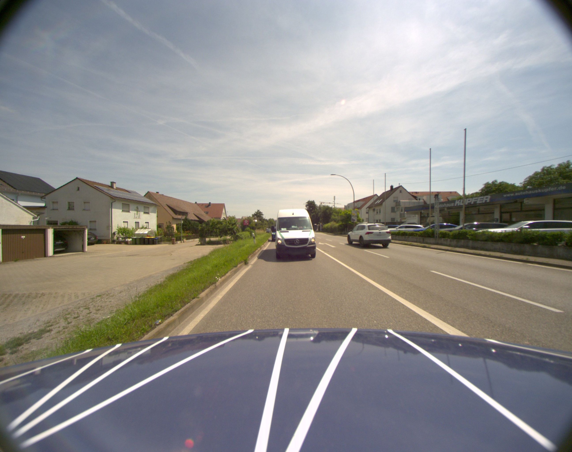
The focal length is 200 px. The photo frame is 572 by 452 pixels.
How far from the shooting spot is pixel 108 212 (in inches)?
1120

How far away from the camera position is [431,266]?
7.80 metres

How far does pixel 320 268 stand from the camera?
26.1 feet

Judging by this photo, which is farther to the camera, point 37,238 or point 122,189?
point 122,189

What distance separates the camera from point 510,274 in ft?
20.8

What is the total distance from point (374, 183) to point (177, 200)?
5123 cm

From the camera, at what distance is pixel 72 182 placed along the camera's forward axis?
2814cm

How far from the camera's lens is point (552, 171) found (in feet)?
110

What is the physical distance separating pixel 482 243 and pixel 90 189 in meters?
42.4

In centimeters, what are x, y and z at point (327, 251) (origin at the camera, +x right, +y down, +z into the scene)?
(267, 152, 1336)

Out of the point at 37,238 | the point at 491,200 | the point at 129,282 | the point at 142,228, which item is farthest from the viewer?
the point at 142,228

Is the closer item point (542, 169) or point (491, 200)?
point (491, 200)

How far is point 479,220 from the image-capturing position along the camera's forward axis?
33.7m

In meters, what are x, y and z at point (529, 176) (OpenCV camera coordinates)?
(43.64, -9.39, 36.19)

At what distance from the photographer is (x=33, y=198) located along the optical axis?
29512mm

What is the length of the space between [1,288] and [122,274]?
11.8ft

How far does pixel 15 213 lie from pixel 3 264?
8735mm

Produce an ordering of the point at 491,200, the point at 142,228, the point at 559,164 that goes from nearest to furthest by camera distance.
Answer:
the point at 491,200
the point at 142,228
the point at 559,164

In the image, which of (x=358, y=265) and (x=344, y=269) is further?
(x=358, y=265)

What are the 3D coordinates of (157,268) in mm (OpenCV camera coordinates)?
(-7221, 2218, 11187)

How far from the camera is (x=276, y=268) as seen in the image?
8106 mm

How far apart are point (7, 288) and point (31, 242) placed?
433 inches

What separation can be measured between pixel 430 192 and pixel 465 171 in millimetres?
77564
